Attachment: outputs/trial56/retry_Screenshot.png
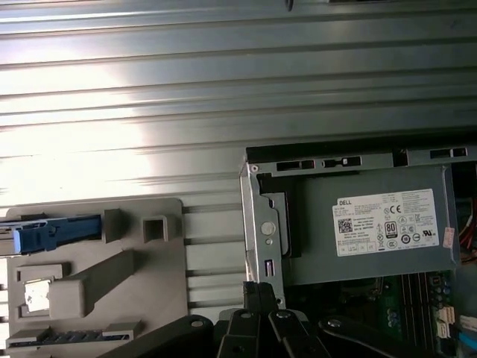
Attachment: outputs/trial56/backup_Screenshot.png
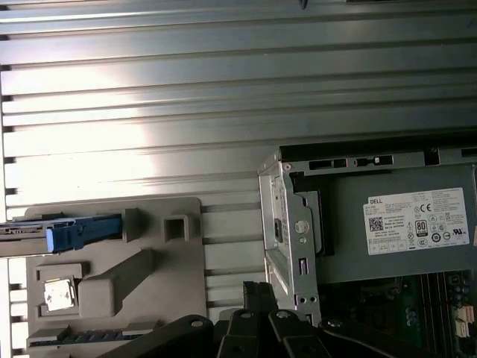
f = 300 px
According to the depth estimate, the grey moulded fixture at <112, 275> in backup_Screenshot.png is 236 millimeters from the camera.
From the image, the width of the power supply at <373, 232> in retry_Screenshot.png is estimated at 78 millimeters.
